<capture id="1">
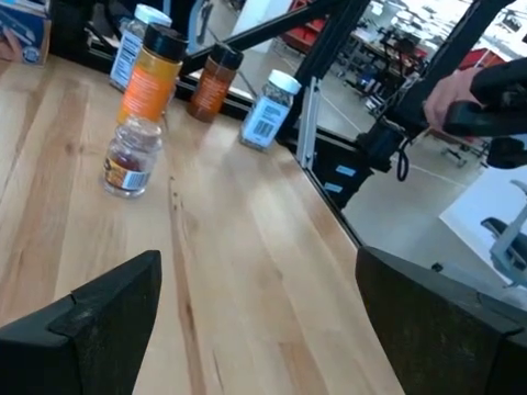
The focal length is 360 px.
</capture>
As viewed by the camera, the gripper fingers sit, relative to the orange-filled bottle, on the right.
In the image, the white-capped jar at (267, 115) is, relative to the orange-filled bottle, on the right.
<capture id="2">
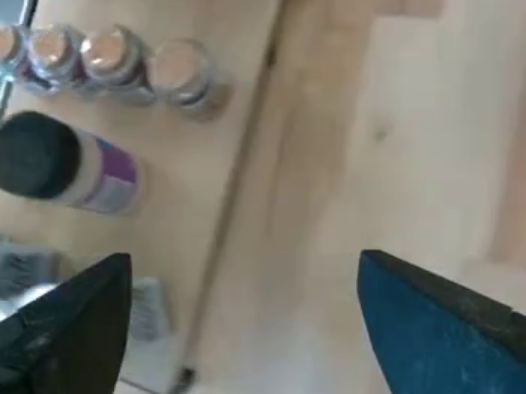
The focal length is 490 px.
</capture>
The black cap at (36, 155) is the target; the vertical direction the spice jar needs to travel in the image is down.
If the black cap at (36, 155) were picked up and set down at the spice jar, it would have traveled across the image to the right.
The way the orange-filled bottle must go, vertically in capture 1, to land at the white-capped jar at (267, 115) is down.
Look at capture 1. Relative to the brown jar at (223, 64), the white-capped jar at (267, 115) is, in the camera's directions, 60 millimeters to the right, 67 millimeters down and 10 millimeters forward.
